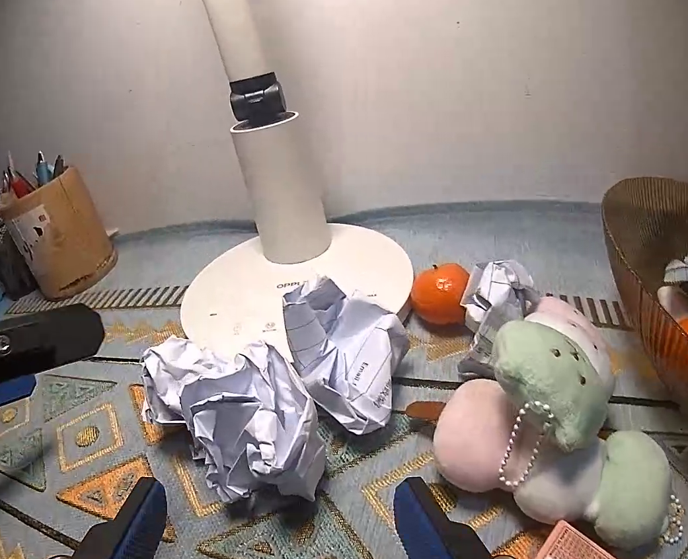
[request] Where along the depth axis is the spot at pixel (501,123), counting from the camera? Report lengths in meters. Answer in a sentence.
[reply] The spot at pixel (501,123) appears at a camera distance of 0.275 meters.
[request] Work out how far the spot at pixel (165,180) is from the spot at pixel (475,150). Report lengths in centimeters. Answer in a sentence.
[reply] The straight-line distance between the spot at pixel (165,180) and the spot at pixel (475,150) is 27.5 centimeters.
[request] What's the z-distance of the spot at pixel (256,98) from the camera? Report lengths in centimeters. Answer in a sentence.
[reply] Seen from the camera, the spot at pixel (256,98) lies at a depth of 23.1 centimeters.
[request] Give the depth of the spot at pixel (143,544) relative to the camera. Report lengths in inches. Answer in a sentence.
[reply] The spot at pixel (143,544) is at a depth of 3.0 inches.
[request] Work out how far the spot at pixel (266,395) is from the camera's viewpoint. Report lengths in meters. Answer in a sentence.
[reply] The spot at pixel (266,395) lies at roughly 0.144 meters from the camera.
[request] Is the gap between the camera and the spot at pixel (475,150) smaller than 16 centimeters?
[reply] No.
